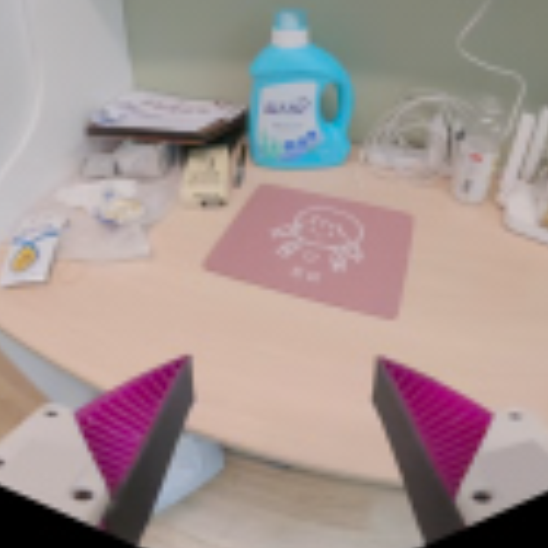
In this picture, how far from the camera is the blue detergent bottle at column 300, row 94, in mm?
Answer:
564 mm.
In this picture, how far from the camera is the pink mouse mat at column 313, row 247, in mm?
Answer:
534 mm.
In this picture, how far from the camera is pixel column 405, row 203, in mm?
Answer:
599 mm.
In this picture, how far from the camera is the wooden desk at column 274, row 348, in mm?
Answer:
427 mm.
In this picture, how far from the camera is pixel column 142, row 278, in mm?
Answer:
500 mm.
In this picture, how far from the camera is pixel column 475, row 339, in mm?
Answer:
417 mm.
